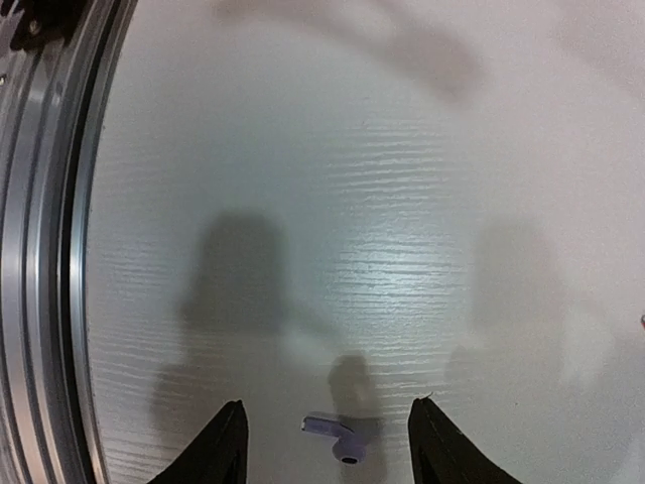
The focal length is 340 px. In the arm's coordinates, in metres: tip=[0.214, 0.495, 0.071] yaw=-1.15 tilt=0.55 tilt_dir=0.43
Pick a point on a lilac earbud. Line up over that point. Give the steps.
Lilac earbud: pixel (350, 451)
Where the gripper would land: (328, 370)
Error right in the picture ≈ 0.009 m
Error up in the picture ≈ -0.043 m
Picture right, in the arm's axes = (cos(yaw), sin(yaw)) = (cos(-1.15), sin(-1.15)) = (0.408, -0.913)
Picture up, in the arm's axes = (-sin(yaw), cos(yaw)) = (0.913, 0.408)
Move = error right × picture right + error up × picture up = 0.009 × (0.408, -0.913) + (-0.043) × (0.913, 0.408) = (-0.036, -0.026) m
New position = tip + move = (0.214, 0.495) + (-0.036, -0.026) = (0.178, 0.469) m
Distance to move = √((-0.036)² + (-0.026)²) = 0.044 m
Already lined up (within 0.02 m)? 0.044 ≥ 0.02, so no
